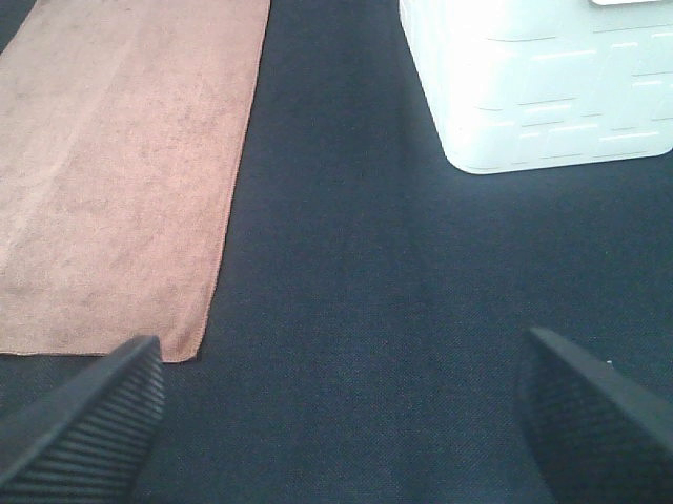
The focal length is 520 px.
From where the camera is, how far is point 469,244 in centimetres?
41.8

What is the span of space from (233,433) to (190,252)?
0.15 meters

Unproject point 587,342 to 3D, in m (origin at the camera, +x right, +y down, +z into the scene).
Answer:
(0.170, 0.074, 0.360)

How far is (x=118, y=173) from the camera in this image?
48.9 centimetres

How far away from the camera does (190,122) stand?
0.53 metres

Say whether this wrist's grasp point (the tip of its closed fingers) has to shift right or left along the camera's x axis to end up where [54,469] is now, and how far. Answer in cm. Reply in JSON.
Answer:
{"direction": "left", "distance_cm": 4.0}

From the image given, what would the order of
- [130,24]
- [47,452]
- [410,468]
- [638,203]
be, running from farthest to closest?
[130,24] > [638,203] > [410,468] > [47,452]

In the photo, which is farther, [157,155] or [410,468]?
[157,155]

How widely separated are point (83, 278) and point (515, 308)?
33.1 cm

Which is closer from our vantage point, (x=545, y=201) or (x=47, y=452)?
(x=47, y=452)

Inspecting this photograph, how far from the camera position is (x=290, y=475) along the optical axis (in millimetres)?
319

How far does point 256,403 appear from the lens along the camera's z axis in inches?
13.70

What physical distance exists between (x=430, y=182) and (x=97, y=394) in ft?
1.31

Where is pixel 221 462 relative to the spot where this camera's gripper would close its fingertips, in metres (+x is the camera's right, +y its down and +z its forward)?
(-0.071, 0.110, 0.206)

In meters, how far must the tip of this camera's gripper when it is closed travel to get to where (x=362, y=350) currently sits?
0.25

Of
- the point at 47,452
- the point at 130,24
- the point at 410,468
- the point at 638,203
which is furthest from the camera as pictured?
the point at 130,24

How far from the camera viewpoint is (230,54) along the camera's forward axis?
60.2 cm

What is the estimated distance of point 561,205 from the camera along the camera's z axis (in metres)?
0.44

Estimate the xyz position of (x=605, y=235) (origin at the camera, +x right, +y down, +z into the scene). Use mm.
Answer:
(211, 1, 417)

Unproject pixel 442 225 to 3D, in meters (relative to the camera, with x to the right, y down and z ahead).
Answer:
(0.087, -0.007, 0.432)

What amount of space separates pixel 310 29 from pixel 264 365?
426 mm

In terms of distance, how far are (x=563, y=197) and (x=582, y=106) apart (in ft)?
0.26

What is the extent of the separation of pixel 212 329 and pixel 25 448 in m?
0.32

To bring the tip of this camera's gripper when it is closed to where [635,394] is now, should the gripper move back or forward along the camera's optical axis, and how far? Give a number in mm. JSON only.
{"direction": "back", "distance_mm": 33}

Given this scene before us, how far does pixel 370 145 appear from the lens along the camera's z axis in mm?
498

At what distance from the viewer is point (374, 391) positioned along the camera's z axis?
0.35m

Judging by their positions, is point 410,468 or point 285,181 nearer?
point 410,468
